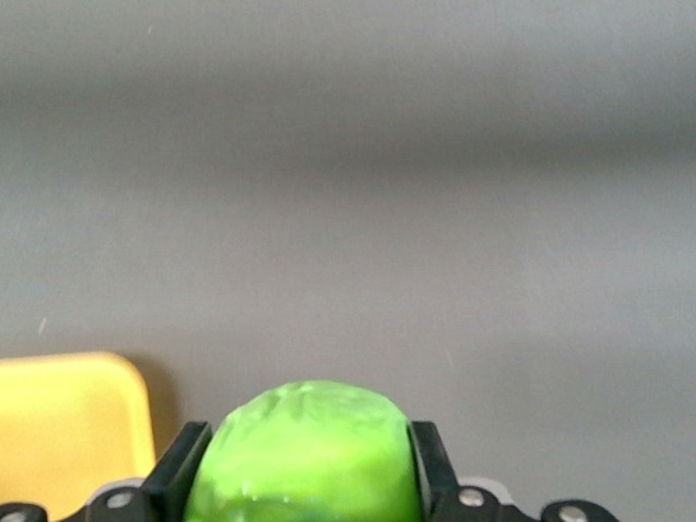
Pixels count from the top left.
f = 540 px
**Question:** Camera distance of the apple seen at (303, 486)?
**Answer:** Around 10.7 centimeters.

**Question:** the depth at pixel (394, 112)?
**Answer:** It's about 41.5 centimeters away.

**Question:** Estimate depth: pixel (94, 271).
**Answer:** It's about 41.3 centimeters away.

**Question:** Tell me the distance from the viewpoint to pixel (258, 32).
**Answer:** Maybe 40.7 centimeters.

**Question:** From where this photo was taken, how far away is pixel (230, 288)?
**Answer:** About 41.8 centimeters.

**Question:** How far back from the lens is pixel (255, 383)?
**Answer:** 42.4 centimeters or so.

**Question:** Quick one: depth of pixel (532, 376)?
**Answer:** I'd say 43.2 centimeters.

